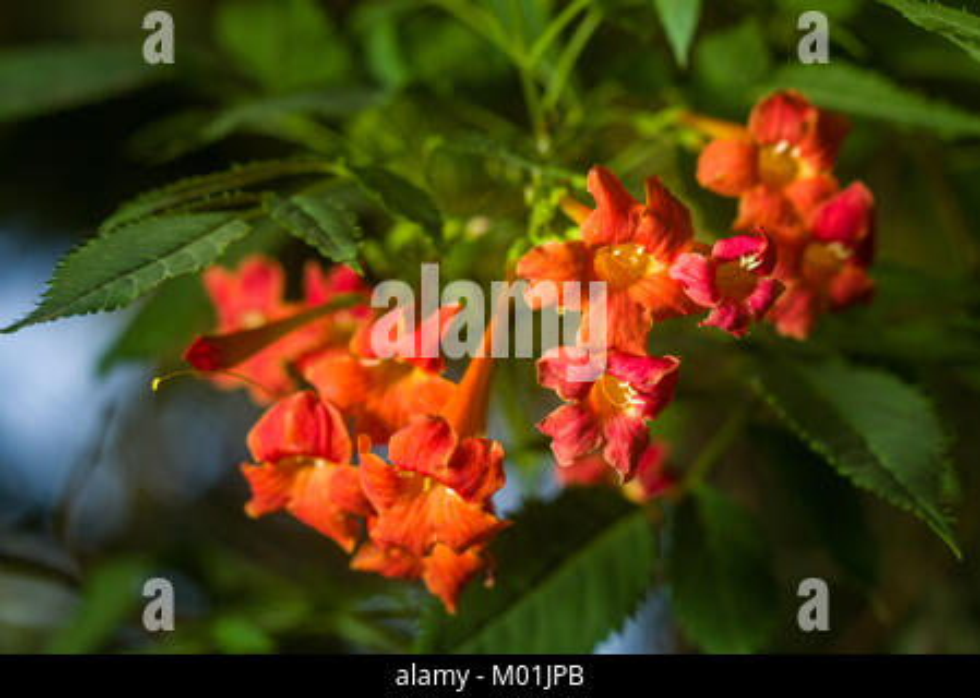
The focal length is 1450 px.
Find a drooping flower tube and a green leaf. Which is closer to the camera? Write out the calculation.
Drooping flower tube: at (437, 491), depth ≈ 26.6 cm
Green leaf: at (553, 581), depth ≈ 31.2 cm
Comparison: 26.6 < 31.2
Closer to the camera: drooping flower tube
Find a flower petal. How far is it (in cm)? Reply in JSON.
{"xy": [300, 430], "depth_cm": 27.5}
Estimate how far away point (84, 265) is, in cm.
24.9
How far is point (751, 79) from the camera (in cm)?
32.8
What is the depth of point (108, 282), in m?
0.244
